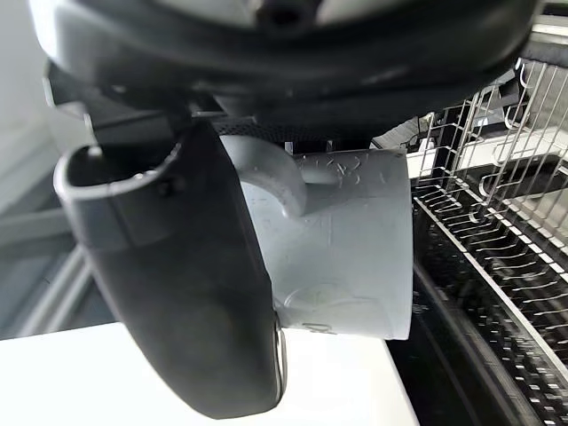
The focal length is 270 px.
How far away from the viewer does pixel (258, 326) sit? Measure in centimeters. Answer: 6.9
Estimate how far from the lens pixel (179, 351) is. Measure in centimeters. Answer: 6.3
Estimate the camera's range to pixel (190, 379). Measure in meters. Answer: 0.068
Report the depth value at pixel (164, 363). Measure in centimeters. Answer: 6.4
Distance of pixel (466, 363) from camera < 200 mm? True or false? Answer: False.
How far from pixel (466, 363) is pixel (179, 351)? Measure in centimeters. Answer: 39.5
